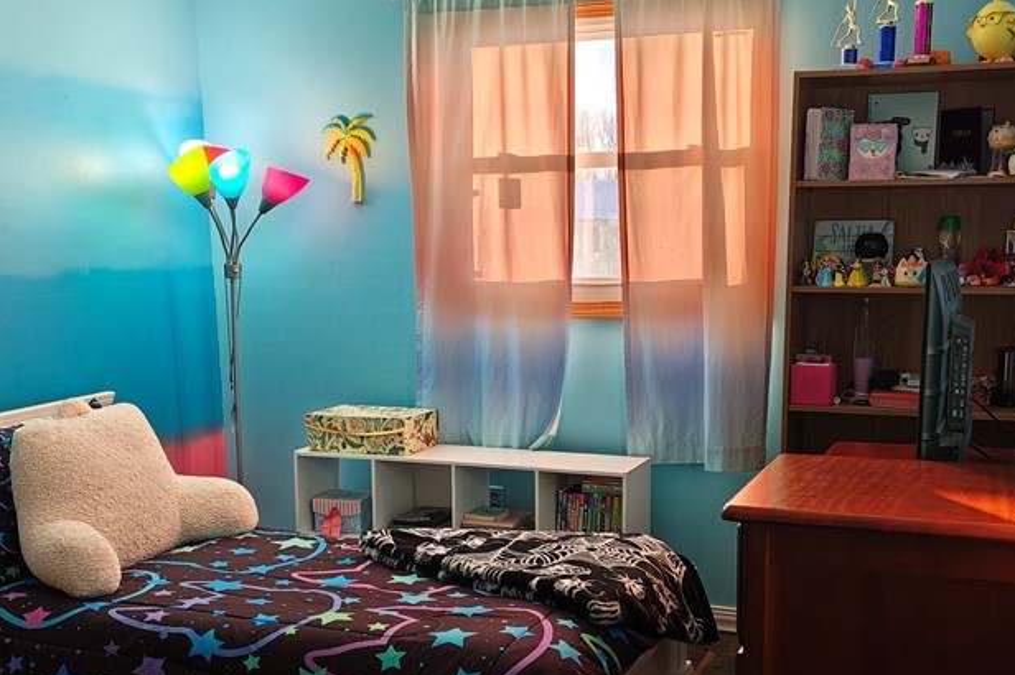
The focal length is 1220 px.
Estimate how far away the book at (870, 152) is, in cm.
361.2
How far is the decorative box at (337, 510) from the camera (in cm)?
441.8
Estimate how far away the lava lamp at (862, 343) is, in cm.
379.4
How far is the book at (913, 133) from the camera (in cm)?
368.0
